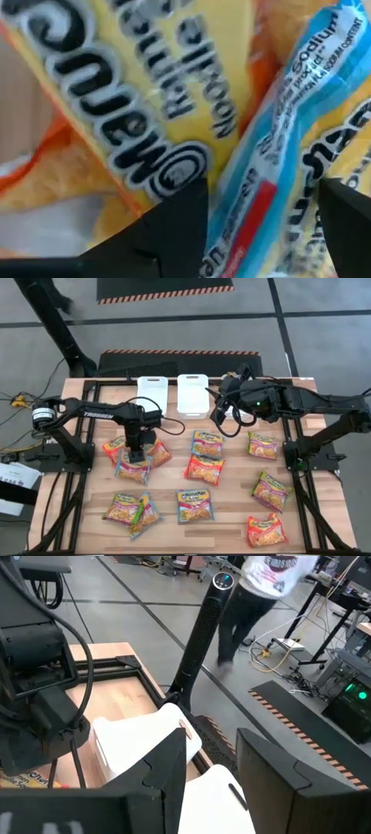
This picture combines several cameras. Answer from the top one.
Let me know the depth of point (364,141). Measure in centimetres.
It's 9.9 cm away.
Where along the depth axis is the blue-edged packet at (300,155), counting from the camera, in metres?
Around 0.093 m.
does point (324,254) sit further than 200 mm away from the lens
No.
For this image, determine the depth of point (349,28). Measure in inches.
The depth is 3.4 in.
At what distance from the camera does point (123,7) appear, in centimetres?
Roughly 7.2 cm from the viewpoint.
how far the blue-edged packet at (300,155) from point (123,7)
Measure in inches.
They're about 2.4 in apart.
